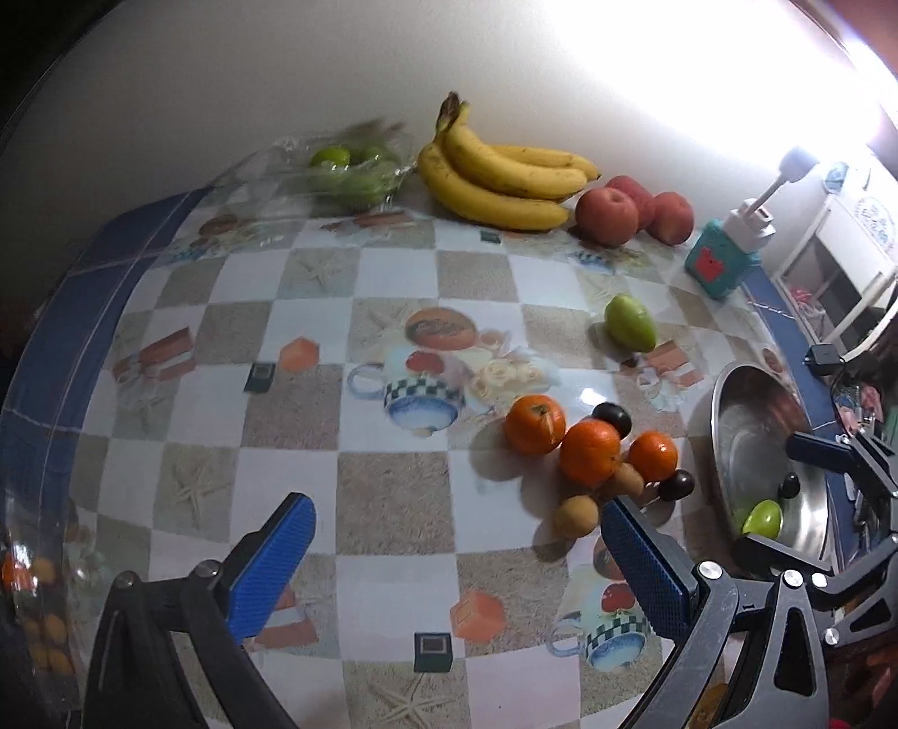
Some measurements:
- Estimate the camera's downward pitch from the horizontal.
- 56°
